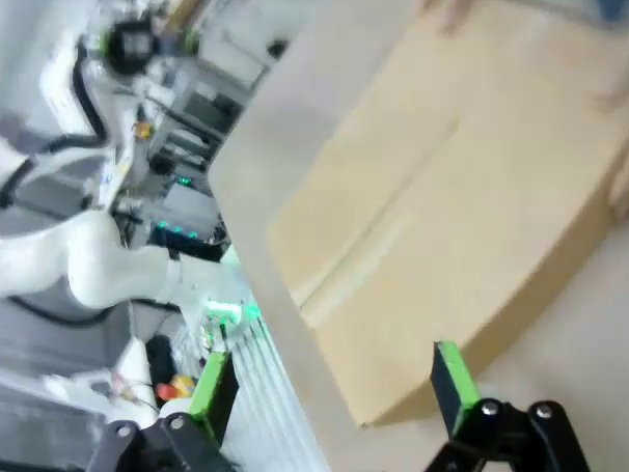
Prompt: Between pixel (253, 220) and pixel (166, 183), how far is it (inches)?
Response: It comes to 64.1 in.

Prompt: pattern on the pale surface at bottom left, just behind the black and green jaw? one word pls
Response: Stripes

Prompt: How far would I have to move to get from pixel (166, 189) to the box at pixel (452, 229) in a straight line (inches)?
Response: About 81.4 in.

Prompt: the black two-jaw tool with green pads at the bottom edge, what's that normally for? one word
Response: Gripping

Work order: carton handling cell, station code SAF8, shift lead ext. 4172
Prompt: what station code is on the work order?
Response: The station code is SAF8.

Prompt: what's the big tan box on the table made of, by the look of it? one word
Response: Cardboard

